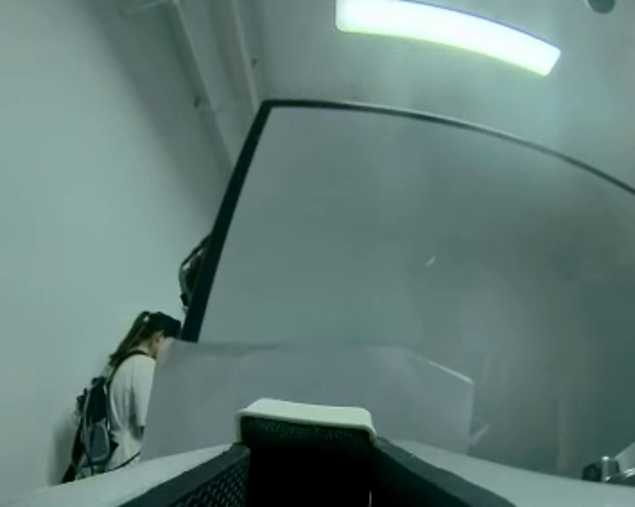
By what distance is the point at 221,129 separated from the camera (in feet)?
7.369

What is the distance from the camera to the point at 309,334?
251mm

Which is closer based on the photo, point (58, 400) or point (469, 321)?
point (469, 321)

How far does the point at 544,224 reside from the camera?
13.52 inches

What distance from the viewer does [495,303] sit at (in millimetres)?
275

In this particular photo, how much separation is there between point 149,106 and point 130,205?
0.727 metres

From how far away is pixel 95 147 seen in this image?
1241mm

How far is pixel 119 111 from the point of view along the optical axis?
137.8cm

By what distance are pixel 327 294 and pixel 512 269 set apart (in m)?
0.232

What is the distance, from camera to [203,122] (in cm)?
240.8

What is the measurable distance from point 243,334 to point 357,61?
2310mm

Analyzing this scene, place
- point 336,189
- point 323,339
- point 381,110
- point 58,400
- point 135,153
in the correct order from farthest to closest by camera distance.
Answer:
point 135,153
point 58,400
point 381,110
point 336,189
point 323,339

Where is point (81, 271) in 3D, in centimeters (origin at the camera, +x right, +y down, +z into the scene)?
(-126.8, 4.1, 117.6)

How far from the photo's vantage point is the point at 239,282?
0.920 feet

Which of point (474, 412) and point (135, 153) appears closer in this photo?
point (474, 412)

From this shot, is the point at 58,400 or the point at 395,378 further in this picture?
the point at 58,400

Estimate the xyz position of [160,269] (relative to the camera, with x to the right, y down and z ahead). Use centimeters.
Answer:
(-121.8, 9.0, 192.4)

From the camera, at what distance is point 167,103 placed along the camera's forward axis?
1854 mm

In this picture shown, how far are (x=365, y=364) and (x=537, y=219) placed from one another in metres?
0.344

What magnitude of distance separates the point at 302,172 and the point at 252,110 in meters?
2.260

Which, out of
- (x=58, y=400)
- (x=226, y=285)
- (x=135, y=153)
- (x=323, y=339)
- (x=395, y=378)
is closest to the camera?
(x=395, y=378)

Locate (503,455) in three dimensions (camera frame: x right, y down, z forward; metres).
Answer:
(0.187, 0.186, 0.190)

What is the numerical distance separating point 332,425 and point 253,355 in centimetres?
15.8
